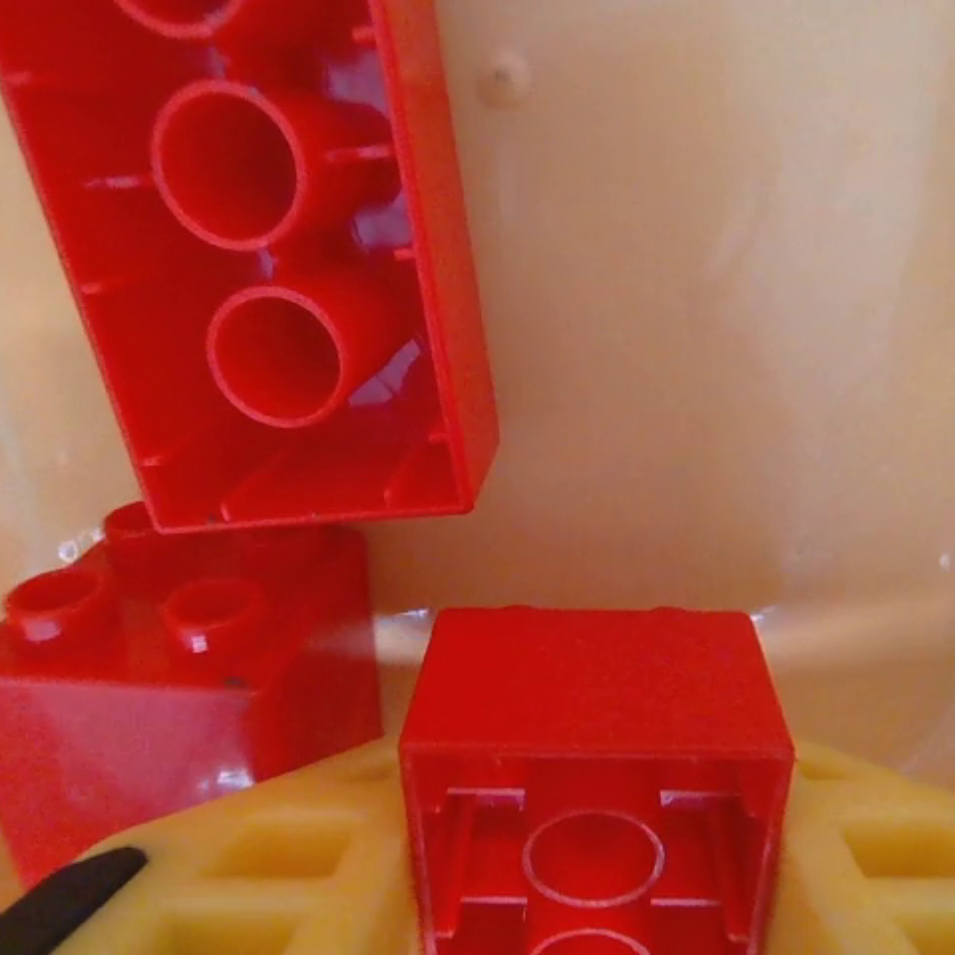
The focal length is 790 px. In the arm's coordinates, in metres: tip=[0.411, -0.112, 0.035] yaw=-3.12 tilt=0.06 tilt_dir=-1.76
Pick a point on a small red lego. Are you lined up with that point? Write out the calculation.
Small red lego: pixel (597, 761)
Where the gripper would land: (591, 768)
Error right in the image ≈ 0.000 m
Error up in the image ≈ 0.017 m
Image right, in the arm's axes = (cos(yaw), sin(yaw)) = (cos(-3.12), sin(-3.12)) = (-1.000, -0.022)
Image up, in the arm's axes = (-sin(yaw), cos(yaw)) = (0.022, -1.000)
Move = error right × image right + error up × image up = 0.000 × (-1.000, -0.022) + 0.017 × (0.022, -1.000) = (0.000, -0.017) m
Goal = tip + move = (0.411, -0.112) + (0.000, -0.017) = (0.411, -0.129) m
Distance to move = √(0.000² + (-0.017)²) = 0.017 m
Lined up (within 0.02 m)? 0.017 < 0.02, so yes
